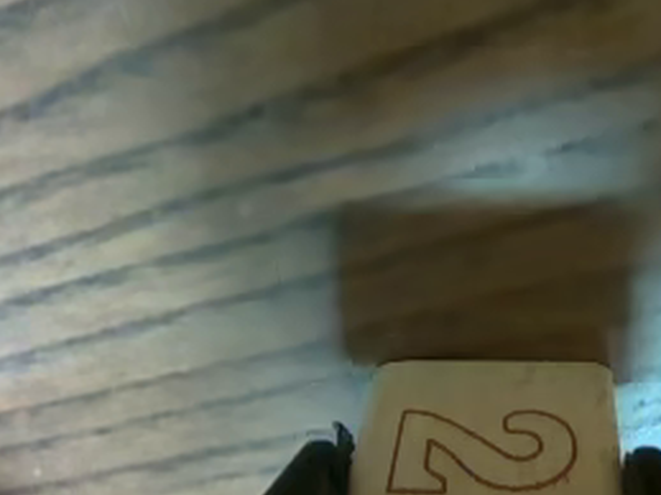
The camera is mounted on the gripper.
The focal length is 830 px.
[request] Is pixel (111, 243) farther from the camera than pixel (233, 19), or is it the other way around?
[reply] pixel (111, 243)
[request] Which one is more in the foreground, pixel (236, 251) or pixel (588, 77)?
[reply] pixel (588, 77)
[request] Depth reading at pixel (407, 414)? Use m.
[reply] around 0.097 meters
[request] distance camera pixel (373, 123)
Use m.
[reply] around 0.090 meters
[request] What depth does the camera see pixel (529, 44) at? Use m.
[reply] around 0.081 meters
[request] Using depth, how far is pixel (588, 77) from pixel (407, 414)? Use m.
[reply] around 0.043 meters
